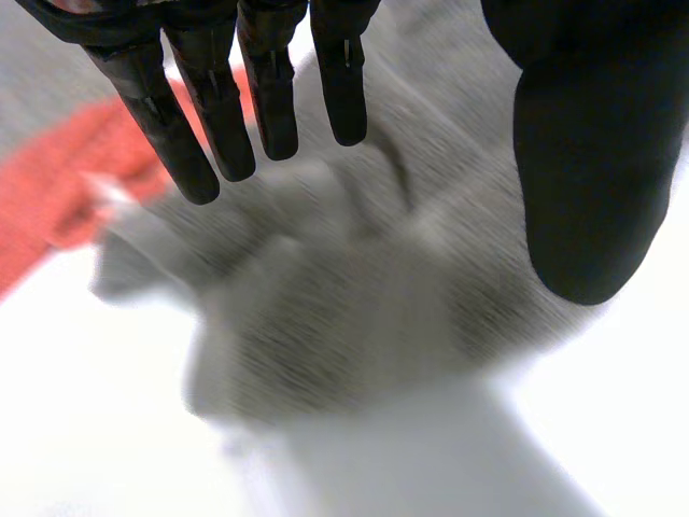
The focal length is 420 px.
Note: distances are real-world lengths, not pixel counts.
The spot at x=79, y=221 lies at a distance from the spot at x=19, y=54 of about 33.8 cm.
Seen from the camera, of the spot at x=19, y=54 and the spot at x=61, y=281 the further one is the spot at x=19, y=54.
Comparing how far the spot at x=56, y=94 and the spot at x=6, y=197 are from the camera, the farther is the spot at x=56, y=94.
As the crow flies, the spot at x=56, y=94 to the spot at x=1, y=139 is 9.4 cm.
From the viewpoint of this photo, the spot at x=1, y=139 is 55.3 cm away.
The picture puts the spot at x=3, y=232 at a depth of 34.4 cm.
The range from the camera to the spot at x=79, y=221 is 33.5 cm.
